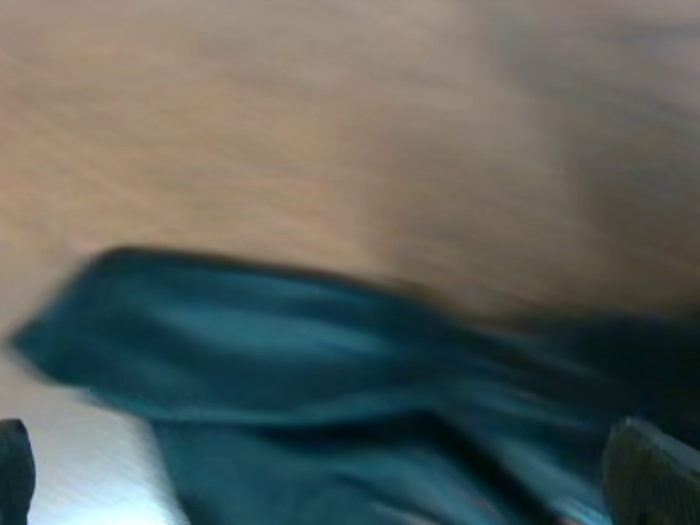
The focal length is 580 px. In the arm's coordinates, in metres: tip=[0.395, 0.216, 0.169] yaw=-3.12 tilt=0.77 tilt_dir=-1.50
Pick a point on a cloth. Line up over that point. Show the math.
Cloth: at (380, 432)
Where the gripper would land: (334, 462)
Offset right in the image ≈ 0.021 m
Offset up in the image ≈ 0.013 m
Image right, in the arm's axes = (cos(yaw), sin(yaw)) = (cos(-3.12), sin(-3.12)) = (-1.000, -0.022)
Image up, in the arm's axes = (-sin(yaw), cos(yaw)) = (0.022, -1.000)
Move = offset right × image right + offset up × image up = 0.021 × (-1.000, -0.022) + 0.013 × (0.022, -1.000) = (-0.021, -0.013) m
New position = tip + move = (0.395, 0.216) + (-0.021, -0.013) = (0.374, 0.203) m
Length of the move = √((-0.021)² + (-0.013)²) = 0.025 m
Lined up to begin with (within 0.02 m)? 0.025 ≥ 0.02, so no
